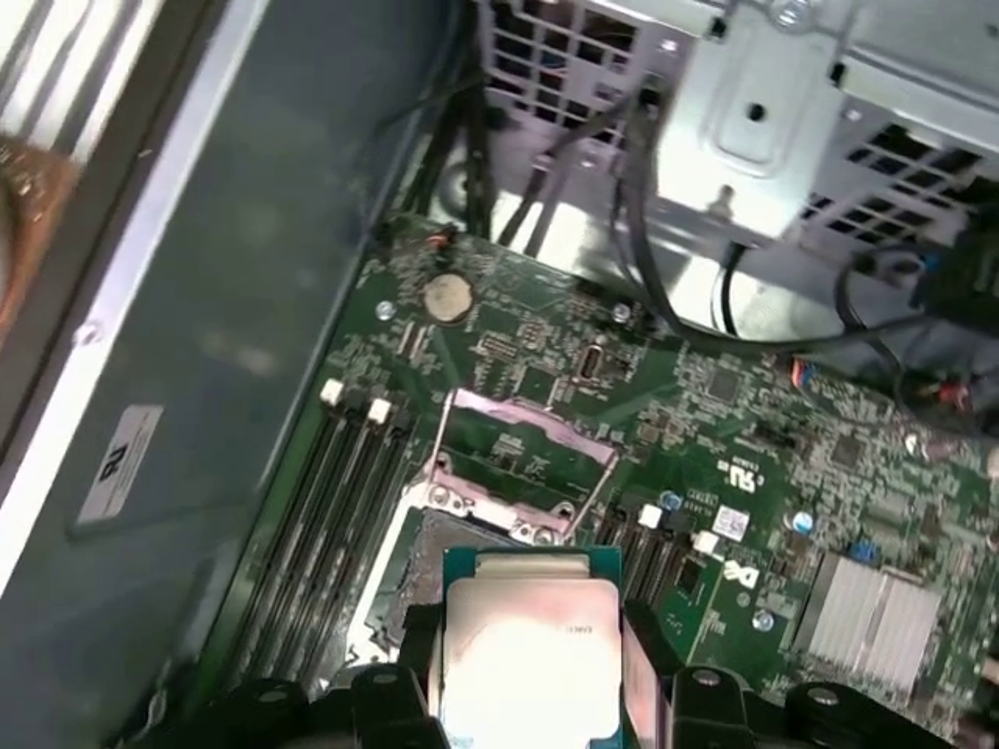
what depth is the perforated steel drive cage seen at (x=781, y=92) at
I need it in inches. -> about 7.4 in
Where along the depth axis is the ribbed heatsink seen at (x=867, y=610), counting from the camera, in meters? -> about 0.244 m
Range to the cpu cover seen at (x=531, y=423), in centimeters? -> about 26.1 cm
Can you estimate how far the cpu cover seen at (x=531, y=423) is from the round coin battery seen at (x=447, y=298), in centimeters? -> about 6.3 cm
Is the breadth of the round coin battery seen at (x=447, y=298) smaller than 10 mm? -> nope
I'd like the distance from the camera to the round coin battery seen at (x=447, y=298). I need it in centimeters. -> about 26.0 cm
